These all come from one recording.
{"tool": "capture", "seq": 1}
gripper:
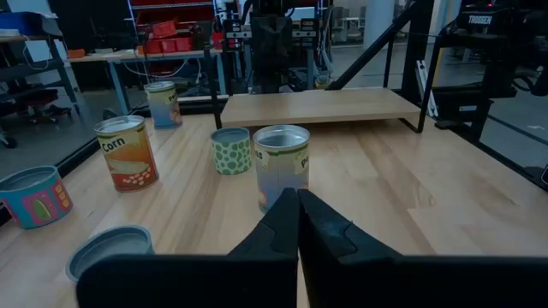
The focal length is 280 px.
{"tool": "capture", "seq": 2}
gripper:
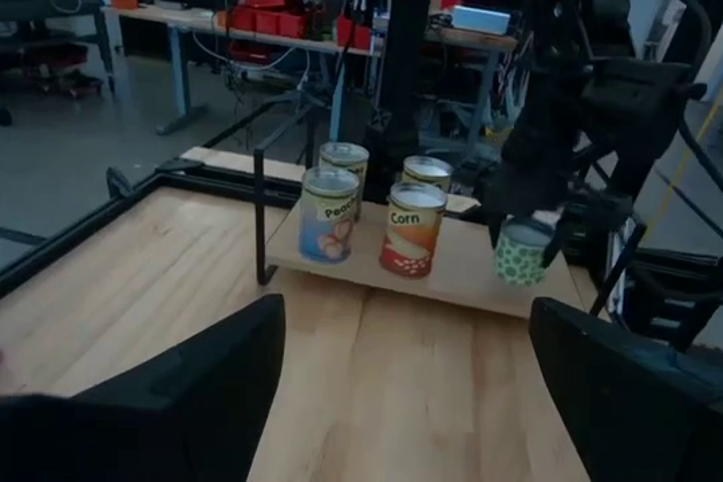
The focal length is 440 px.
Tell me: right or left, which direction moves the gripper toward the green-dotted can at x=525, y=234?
Right.
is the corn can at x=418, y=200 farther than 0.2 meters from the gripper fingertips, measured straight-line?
Yes.
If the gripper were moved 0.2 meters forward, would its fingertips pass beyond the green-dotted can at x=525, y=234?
No.
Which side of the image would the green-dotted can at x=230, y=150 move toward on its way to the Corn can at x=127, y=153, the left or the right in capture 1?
Left.
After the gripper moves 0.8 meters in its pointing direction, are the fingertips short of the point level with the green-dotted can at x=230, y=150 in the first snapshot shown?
No.
